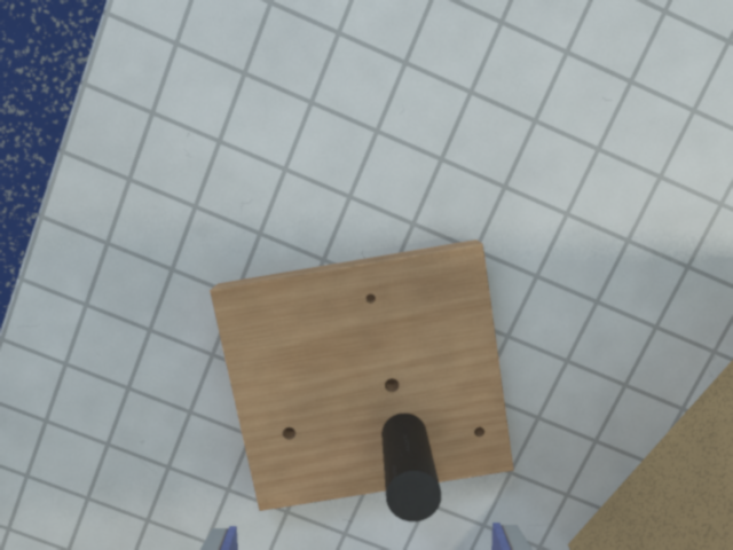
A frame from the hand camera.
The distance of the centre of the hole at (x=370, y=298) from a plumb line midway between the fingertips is 48mm.
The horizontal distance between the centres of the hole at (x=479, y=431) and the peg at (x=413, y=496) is 37mm.
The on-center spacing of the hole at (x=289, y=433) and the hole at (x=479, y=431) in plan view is 93mm.
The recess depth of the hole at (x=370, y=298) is 5mm.
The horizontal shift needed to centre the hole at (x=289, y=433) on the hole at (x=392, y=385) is 56mm.
